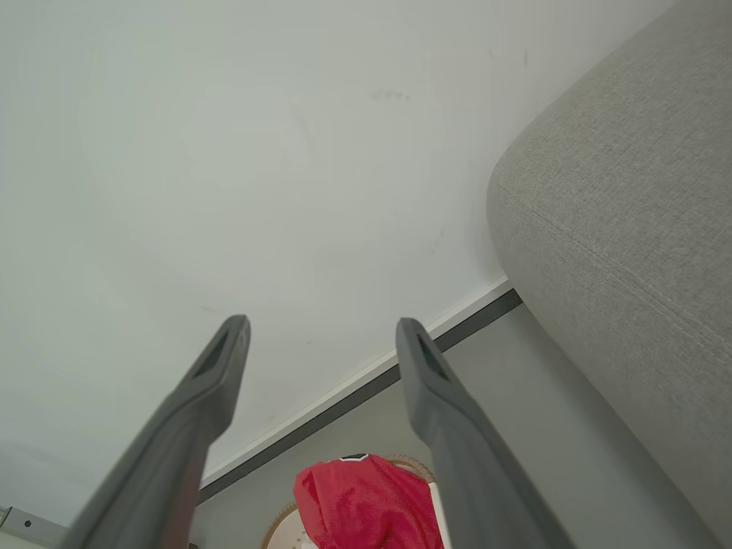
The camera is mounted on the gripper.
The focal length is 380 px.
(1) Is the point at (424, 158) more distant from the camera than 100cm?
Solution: No.
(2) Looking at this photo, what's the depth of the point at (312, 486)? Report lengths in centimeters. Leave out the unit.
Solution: 44.4
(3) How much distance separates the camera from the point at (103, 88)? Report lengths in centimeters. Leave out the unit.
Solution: 43.7
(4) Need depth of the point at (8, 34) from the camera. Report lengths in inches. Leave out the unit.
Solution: 15.3
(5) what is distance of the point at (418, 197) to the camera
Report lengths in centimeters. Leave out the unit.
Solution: 57.7
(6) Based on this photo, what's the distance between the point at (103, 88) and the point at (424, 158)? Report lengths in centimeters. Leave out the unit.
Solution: 42.5
